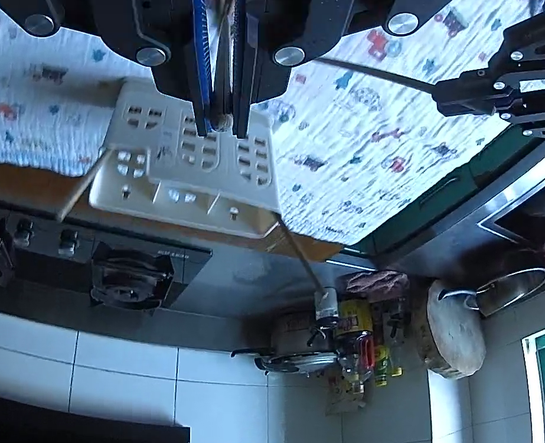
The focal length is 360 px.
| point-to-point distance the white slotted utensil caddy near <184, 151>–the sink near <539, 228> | 0.975 m |
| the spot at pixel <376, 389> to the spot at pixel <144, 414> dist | 0.779 m |
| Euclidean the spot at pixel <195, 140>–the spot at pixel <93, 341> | 0.903 m |
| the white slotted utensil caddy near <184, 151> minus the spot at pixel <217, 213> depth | -0.057 m |
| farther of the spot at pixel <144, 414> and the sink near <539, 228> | the spot at pixel <144, 414> |
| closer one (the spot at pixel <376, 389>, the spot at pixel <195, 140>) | the spot at pixel <195, 140> |
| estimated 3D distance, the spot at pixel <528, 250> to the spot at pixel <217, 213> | 0.917 m |
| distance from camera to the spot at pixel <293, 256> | 0.800 m |
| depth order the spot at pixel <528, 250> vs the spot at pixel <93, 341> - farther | the spot at pixel <93, 341> |
